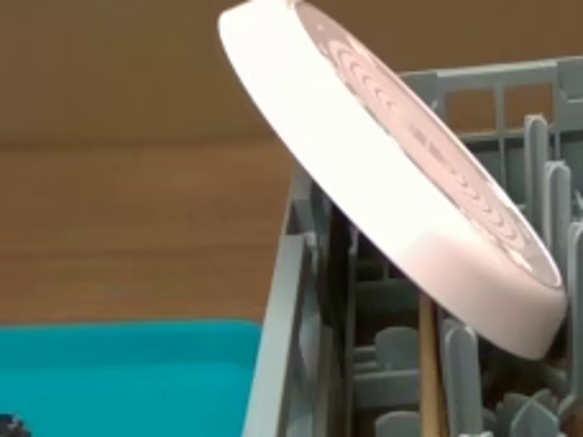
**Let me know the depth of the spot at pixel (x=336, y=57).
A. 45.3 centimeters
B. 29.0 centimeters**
B

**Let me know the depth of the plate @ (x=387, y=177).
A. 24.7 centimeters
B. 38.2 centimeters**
A

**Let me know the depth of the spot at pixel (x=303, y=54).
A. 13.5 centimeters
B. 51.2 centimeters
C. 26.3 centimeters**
C

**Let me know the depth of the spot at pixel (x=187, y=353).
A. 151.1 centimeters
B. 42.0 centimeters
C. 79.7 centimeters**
B

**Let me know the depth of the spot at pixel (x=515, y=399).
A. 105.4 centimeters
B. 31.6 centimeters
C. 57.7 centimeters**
B

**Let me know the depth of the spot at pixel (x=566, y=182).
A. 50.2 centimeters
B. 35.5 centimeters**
B

